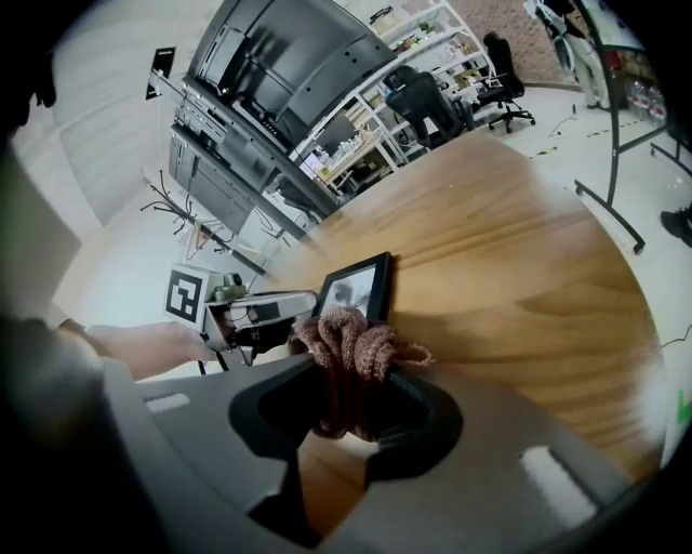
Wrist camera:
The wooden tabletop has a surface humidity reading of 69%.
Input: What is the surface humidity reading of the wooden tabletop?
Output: The tabletop's surface humidity reading is 69%.
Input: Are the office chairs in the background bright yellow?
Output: No, they're black.
Input: Let me know the depth of the bunched brown knitted cloth near (349,345). (Unit: inches) A rough figure will do. Spell it out.
Output: Three inches
Input: what is distance of point (398,260) to the camera
(Unit: inches) A rough figure will do. Spell it out.
Output: Seven inches
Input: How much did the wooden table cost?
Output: Can't tell from the photo.
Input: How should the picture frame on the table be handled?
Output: Hold it by its edges and lift it gently so the front doesn't get scratched or smudged.
